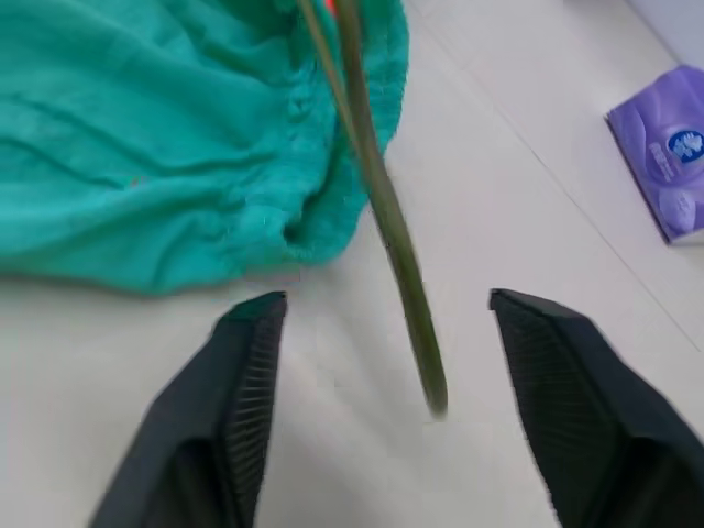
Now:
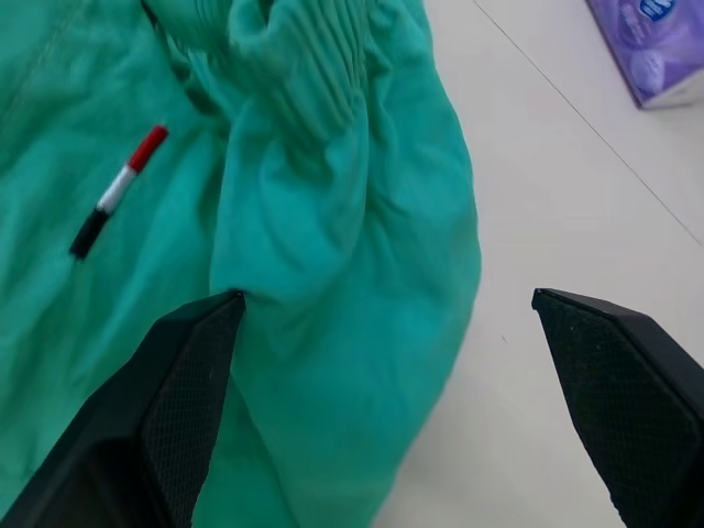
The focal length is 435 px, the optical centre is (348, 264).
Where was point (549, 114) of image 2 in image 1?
[581, 246]
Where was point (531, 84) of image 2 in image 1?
[563, 212]
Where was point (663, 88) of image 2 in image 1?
[694, 228]
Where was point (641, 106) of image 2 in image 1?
[670, 241]
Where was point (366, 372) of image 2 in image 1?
out of view
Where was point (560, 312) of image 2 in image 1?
on the gripper
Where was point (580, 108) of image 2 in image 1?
[611, 240]
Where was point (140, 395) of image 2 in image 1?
on the gripper
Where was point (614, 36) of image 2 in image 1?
[641, 170]
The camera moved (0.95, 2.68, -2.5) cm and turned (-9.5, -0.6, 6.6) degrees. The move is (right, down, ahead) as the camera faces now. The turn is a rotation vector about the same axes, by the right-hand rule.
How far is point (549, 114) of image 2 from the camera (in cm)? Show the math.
Same point in image 1: (581, 246)
Lens distortion: small
With the camera's turn undone = (581, 246) rotated by (9.5, 0.6, -6.6) degrees = (585, 144)
Parallax in x = 585 - 549 = 36 px
Pixels from centre = 585 - 348 = 237 px
Depth = (focal length * move right - pixels from centre * move ahead) / parallax = (435 * 0.95 - 237 * (-2.5)) / 36 = (413.25 - (-592.5)) / 36 = 1005.75 / 36 = 27.9 cm
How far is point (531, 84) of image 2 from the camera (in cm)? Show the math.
Same point in image 1: (563, 212)
Lens distortion: small
With the camera's turn undone = (563, 212) rotated by (9.5, 0.6, -6.6) degrees = (565, 110)
Parallax in x = 565 - 531 = 34 px
Pixels from centre = 565 - 348 = 217 px
Depth = (focal length * move right - pixels from centre * move ahead) / parallax = (435 * 0.95 - 217 * (-2.5)) / 34 = (413.25 - (-542.5)) / 34 = 955.75 / 34 = 28.1 cm
